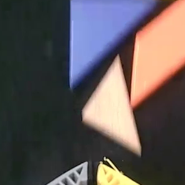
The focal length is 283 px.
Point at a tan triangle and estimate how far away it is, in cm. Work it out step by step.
Position in the image: (111, 109)
Endpoints: (82, 116), (129, 105)
Span in pixels = sqrt((129 - 82)**2 + (116 - 105)**2) = 48 px
True span ~ 2.6 cm
Distance = focal length * true span / span in pixels = 283 * 2.6 / 48 = 15.3 cm
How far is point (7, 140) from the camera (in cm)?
15.0
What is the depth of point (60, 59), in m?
0.158
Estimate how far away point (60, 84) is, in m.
0.155
